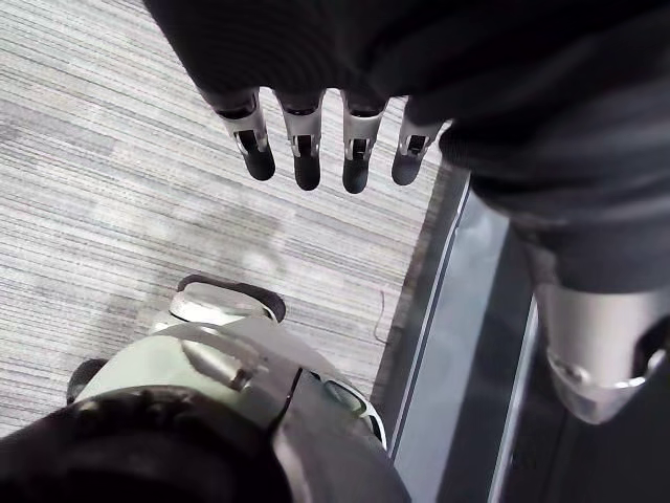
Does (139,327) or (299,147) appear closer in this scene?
(299,147)

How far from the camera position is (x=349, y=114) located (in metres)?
0.131

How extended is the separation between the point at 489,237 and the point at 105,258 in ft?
2.099

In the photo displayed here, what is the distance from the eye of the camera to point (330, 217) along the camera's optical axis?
615 mm

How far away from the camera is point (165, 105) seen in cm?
54.0

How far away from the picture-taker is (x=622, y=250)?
0.216 feet

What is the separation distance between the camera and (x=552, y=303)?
0.085 meters

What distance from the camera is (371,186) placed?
0.633 metres

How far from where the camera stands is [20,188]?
0.490m

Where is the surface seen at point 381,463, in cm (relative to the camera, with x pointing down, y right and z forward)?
(10.1, 1.9, 16.0)

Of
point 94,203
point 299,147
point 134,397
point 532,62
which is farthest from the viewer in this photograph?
point 94,203

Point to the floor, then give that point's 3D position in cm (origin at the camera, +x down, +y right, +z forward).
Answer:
[106, 209], at (-8.5, -38.8, 52.1)

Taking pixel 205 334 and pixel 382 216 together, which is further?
pixel 382 216

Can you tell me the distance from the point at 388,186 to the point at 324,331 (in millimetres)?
317

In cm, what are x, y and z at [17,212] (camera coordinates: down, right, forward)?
(-7.6, -50.6, 48.9)

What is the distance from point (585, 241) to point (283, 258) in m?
0.553

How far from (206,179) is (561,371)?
1.903ft

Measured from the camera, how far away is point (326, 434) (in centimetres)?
14.2
